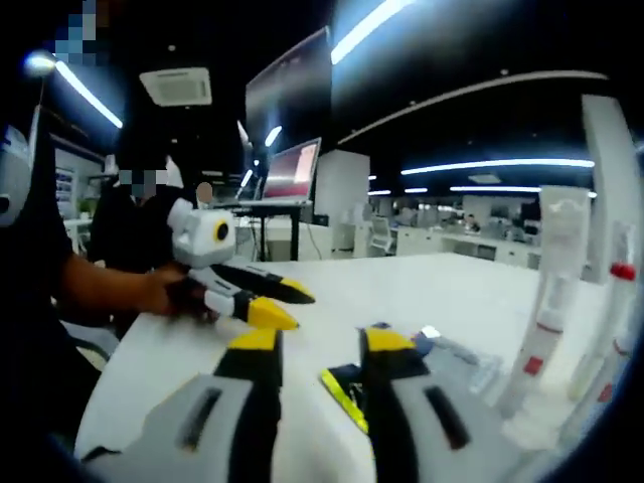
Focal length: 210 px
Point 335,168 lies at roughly 5.00 metres from the camera.
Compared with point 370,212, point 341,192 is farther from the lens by 0.82 metres.
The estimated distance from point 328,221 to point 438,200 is 3.07 metres.
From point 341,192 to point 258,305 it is 5.02 metres.
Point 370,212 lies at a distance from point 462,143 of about 2.53 metres.
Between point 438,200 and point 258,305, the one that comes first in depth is point 258,305.
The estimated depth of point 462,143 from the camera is 3.30 metres.
